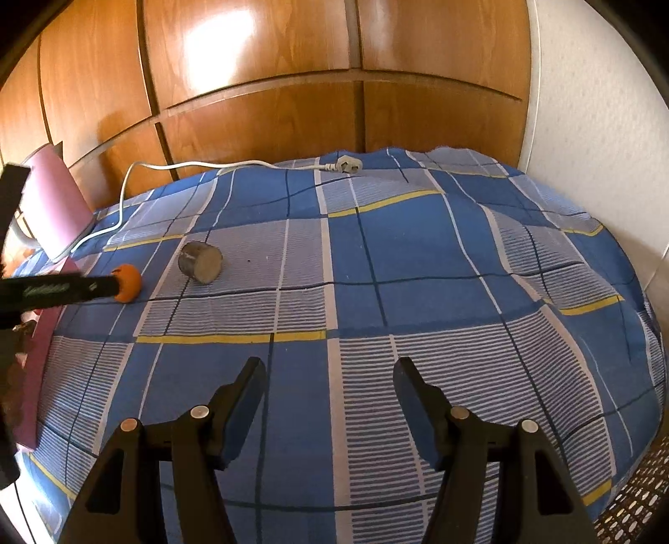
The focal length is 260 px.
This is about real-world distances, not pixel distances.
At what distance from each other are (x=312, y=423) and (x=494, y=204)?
33.6 cm

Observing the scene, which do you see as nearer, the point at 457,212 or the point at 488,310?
the point at 488,310

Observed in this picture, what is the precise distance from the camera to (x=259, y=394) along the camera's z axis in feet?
0.323

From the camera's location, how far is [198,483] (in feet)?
0.141

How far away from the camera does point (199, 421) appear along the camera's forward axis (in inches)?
2.56

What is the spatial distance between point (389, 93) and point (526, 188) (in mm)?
288

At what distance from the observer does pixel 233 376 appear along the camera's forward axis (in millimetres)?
147

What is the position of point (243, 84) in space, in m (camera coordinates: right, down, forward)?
(-0.147, -0.358, 0.318)

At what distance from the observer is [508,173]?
34.0 centimetres

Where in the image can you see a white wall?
[598, 105]

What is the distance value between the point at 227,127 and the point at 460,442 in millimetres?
515

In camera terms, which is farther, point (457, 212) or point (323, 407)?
point (457, 212)

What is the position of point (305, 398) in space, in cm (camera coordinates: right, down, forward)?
(-1.3, 6.0, 13.5)

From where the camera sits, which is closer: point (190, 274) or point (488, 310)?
point (488, 310)

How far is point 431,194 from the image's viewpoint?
0.236 meters

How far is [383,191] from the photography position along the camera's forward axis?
257mm

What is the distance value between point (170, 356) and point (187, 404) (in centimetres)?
4.4

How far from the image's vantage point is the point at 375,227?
24.7cm
